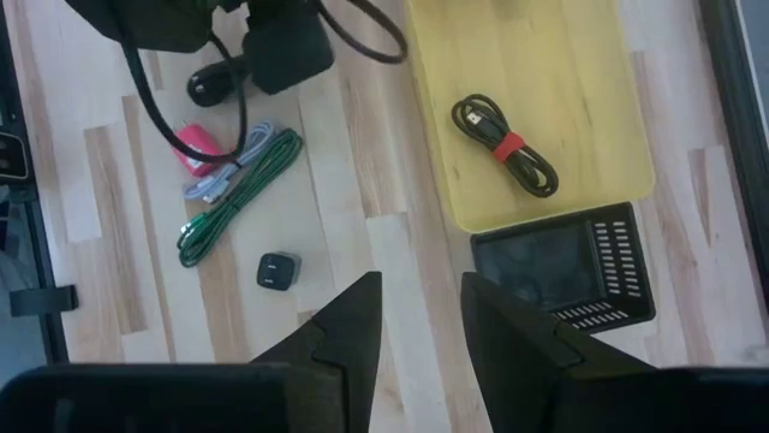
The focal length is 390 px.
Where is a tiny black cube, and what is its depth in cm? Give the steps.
Pixel: (279, 265)
Opposite edges: (258, 267), (297, 275)
Size in pixels = √((297 - 258)² + (275 - 267)²) = 40 px
Actual size ≈ 3.6 cm
Distance from the camera = focal length × actual size / size in pixels = 390 × 3.6 / 40 = 35.1 cm
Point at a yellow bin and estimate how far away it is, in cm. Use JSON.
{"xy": [532, 53], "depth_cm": 41.3}
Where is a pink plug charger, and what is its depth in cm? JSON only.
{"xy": [196, 137], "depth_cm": 36.5}
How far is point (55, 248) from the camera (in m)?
0.389
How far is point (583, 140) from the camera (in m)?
0.412
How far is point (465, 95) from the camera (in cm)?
40.9
